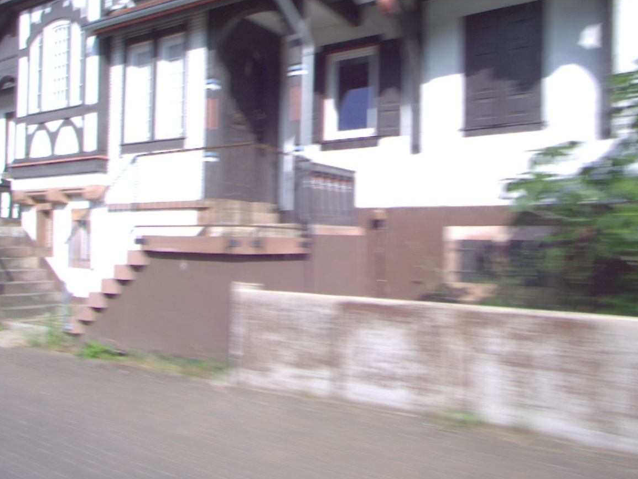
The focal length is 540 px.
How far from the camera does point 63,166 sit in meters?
9.01

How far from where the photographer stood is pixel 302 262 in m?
6.61

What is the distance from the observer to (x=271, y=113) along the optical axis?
28.1 ft

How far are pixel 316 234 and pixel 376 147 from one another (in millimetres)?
1779

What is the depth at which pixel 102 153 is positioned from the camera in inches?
338

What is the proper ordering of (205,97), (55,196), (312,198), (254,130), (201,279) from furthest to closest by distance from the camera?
(55,196)
(254,130)
(205,97)
(312,198)
(201,279)

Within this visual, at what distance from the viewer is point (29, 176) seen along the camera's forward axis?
31.6 ft

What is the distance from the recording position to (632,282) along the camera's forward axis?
15.8 ft

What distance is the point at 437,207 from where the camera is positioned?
23.6ft

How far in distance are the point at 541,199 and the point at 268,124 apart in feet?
17.7

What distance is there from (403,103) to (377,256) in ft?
6.90

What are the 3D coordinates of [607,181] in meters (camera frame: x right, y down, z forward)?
(2.90, -0.56, 5.29)

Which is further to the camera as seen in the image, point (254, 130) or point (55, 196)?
point (55, 196)

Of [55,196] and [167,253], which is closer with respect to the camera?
[167,253]

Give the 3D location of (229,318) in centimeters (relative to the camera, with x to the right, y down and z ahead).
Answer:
(-93, 80, 585)

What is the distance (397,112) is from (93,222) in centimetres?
510

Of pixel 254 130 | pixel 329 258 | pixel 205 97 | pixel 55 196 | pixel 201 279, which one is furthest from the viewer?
pixel 55 196

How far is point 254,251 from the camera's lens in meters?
5.75

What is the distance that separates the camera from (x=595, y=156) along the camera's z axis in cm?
615

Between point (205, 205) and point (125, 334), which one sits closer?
point (125, 334)

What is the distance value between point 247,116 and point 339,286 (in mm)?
2951

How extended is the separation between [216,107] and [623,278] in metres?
5.61

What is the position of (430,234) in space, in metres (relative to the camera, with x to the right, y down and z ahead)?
(1.51, -0.06, 7.23)
